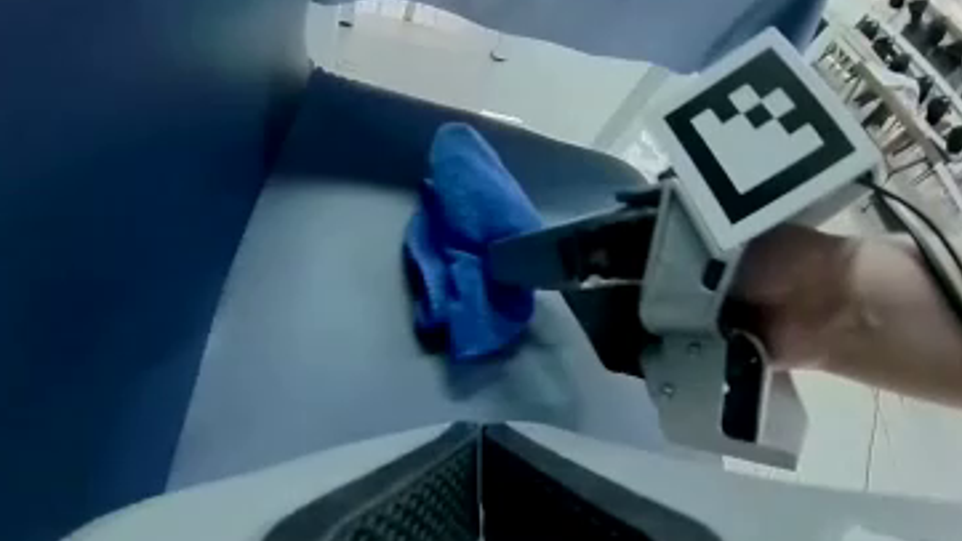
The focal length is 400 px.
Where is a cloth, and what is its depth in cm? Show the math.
Pixel: (473, 201)
Opposite edges: (460, 361), (483, 138)
Size in pixels = sqrt((483 - 460)^2 + (361 - 138)^2) = 224 px
Real size: about 14.0 cm
Depth = focal length * real size / size in pixels = 400 * 14.0 / 224 = 25.0 cm
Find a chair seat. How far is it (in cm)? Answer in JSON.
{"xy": [313, 358], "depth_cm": 21.2}
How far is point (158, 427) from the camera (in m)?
0.145
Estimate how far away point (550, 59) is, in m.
1.426
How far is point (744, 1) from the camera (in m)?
0.417
